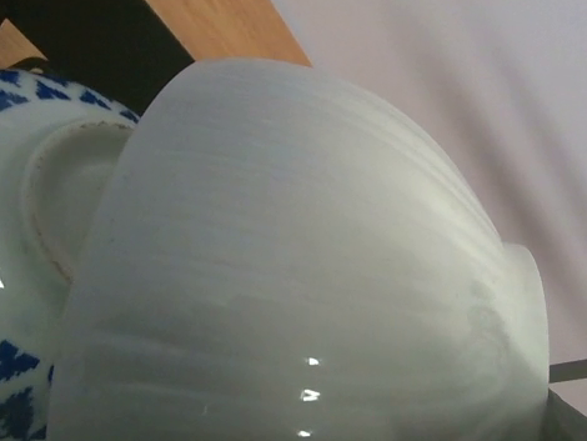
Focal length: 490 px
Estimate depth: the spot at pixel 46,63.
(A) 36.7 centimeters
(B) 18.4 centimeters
B
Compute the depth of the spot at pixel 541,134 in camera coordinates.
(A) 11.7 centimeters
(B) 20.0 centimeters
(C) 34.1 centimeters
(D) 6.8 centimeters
C
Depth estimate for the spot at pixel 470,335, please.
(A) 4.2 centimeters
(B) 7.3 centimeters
B
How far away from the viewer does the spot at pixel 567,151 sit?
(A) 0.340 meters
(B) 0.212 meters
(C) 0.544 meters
A
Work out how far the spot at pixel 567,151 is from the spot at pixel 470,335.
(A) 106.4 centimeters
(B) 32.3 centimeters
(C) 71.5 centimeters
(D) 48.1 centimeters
B
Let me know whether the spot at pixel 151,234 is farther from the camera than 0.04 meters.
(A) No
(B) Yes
B
